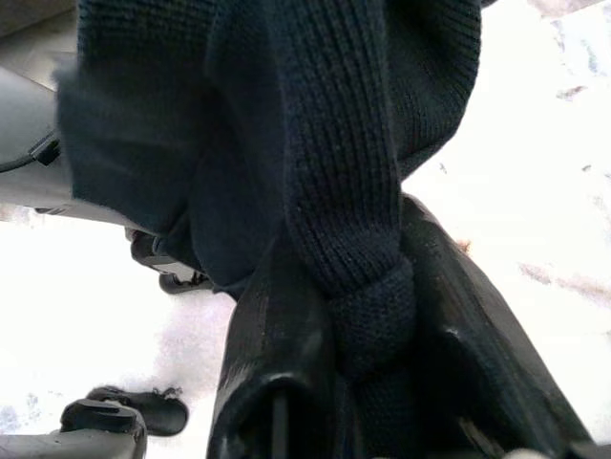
The z-distance from the camera to the spot at (396, 230) is 6 cm.
The spot at (537, 294) appears at a camera distance of 84 cm.
The camera sees the spot at (375, 252) at a depth of 6 cm.
The spot at (177, 285) lies at roughly 75 cm from the camera.
